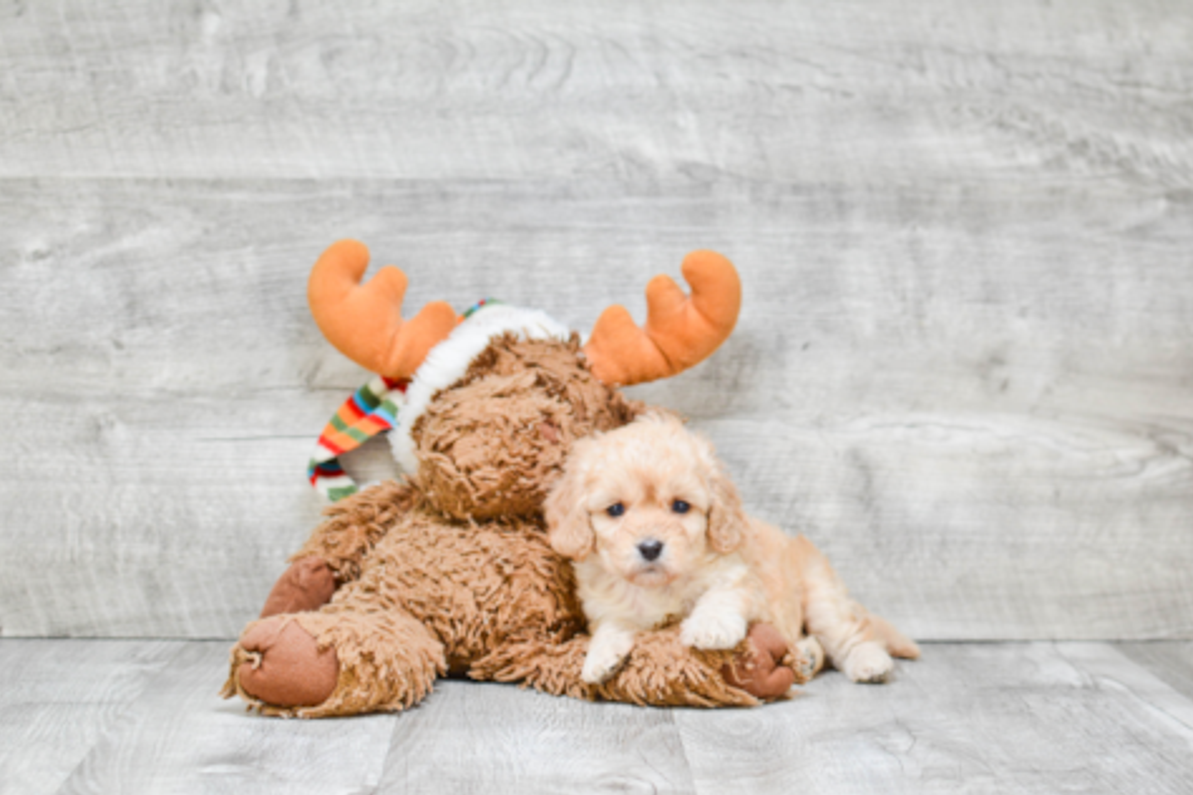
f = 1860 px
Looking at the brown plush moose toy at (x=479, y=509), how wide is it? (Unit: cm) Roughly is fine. 43 centimetres
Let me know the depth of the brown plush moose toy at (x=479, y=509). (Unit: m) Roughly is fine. 1.38 metres
